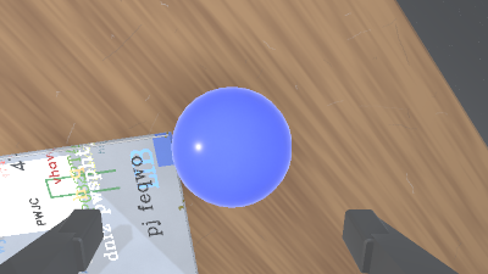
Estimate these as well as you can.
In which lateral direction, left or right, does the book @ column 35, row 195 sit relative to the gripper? left
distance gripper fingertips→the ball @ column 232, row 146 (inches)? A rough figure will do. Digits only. 2
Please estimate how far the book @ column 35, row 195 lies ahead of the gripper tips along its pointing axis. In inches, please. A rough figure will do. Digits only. 4
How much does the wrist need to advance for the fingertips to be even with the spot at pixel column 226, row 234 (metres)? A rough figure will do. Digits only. 0.12
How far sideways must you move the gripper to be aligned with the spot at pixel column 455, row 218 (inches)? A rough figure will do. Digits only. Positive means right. 7
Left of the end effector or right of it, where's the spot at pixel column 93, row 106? left
